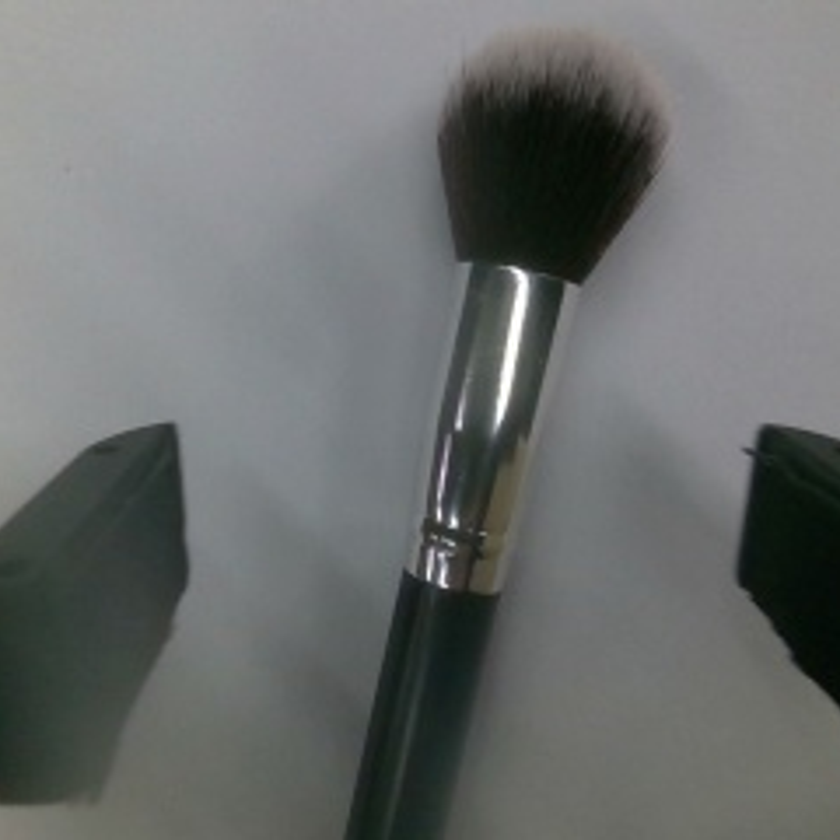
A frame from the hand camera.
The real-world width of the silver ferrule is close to 1.5 cm.
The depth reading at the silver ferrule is 11.3 cm.
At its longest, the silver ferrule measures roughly 4.9 cm.
